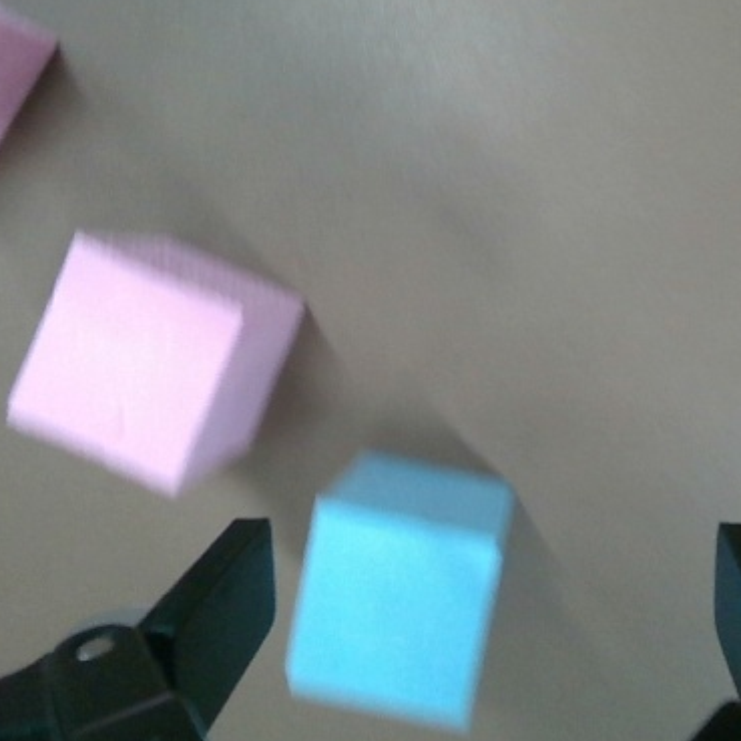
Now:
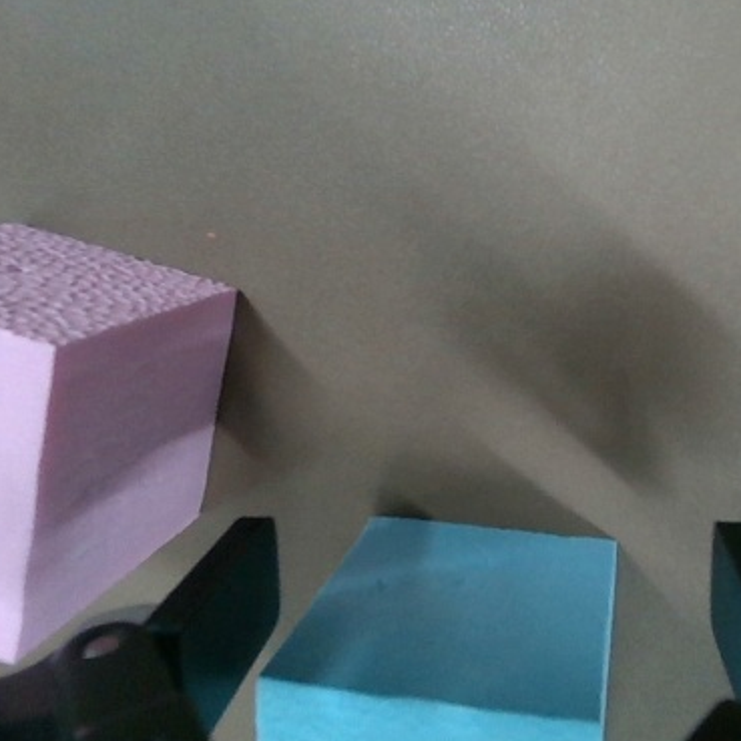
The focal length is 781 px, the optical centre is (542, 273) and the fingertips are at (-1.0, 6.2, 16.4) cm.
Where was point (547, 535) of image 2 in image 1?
[465, 472]
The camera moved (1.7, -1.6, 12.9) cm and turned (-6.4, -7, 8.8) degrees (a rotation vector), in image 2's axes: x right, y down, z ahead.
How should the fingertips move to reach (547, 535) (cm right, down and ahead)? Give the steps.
In image 1: (465, 472)
Lens distortion: small
Without the rotation = (465, 472) rotated by (6.4, 7, -8.8) degrees = (585, 383)
Disparity in y = 383 − 535 = -152 px
Pixels from centre = 383 − 273 = 110 px
Depth = (focal length × move down − pixels from centre × move ahead) ÷ disparity = (781 × (-1.6) − 110 × 12.9) ÷ (-152) = (-1249.6 − 1419) ÷ (-152) = -2668.6 ÷ (-152) = 17.6 cm
Right of the camera = (x − centre x) × depth ÷ focal length = (547 − 542) × 17.6 ÷ 781 = 0.1 cm
Down from the camera = (y − centre y) × depth ÷ focal length = (535 − 273) × 17.6 ÷ 781 = 5.9 cm
Offset = (right, down, depth) − fingertips = (0.1, 5.9, 17.6) − (-1.0, 6.2, 16.4) = (1.1, -0.3, 1.2) cm
Would closing now pinch that exact spot? maybe
